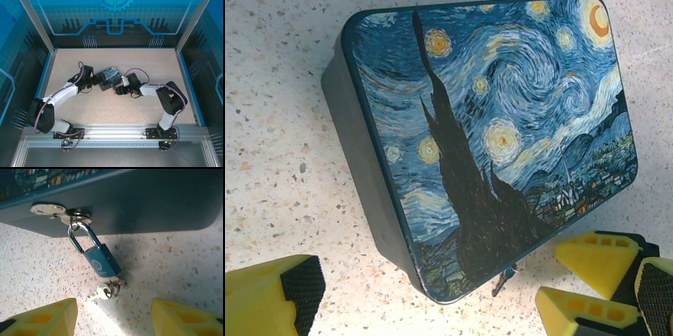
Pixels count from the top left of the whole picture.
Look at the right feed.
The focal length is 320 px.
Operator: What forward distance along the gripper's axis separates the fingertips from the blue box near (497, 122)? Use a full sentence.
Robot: The remaining forward travel before the fingers are even with the blue box near (497, 122) is 8.1 centimetres.
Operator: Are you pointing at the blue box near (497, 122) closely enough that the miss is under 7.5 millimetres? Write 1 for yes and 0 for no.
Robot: 0
